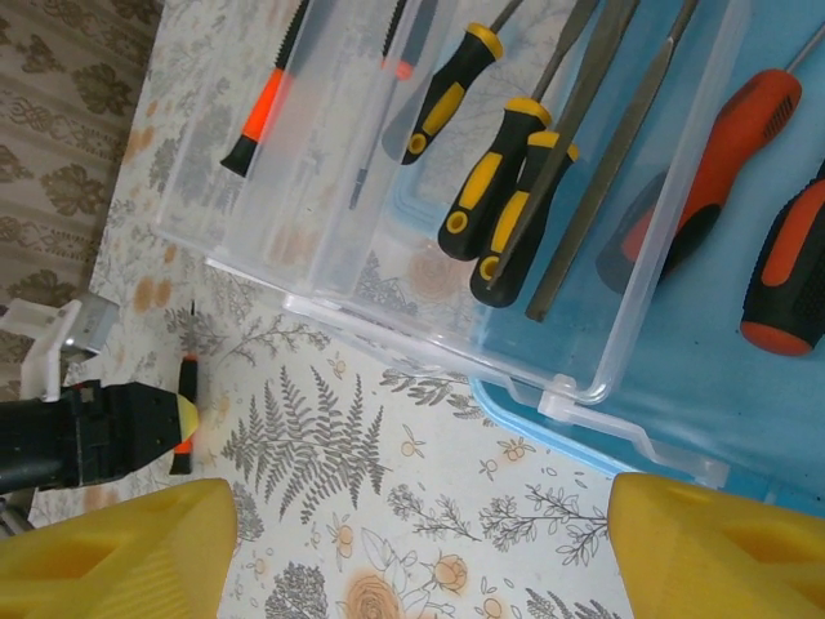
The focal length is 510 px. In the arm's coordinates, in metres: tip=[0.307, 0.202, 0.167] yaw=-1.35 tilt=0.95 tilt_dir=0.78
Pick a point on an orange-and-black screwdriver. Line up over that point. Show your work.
Orange-and-black screwdriver: pixel (783, 319)
Spot straight below the gripper: (636, 481)
Gap right in the picture ≈ 0.062 m
Gap up in the picture ≈ 0.051 m
Picture right, in the arm's axes = (cos(yaw), sin(yaw)) = (cos(-1.35), sin(-1.35)) = (0.219, -0.976)
Picture up, in the arm's axes = (-sin(yaw), cos(yaw)) = (0.976, 0.219)
Move = gap right × picture right + gap up × picture up = 0.062 × (0.219, -0.976) + 0.051 × (0.976, 0.219) = (0.063, -0.049) m
Target = tip + move = (0.307, 0.202) + (0.063, -0.049) = (0.370, 0.153) m
Length of the move = √(0.063² + (-0.049)²) = 0.080 m
Lined up before the move (within 0.02 m)? 0.080 ≥ 0.02, so no
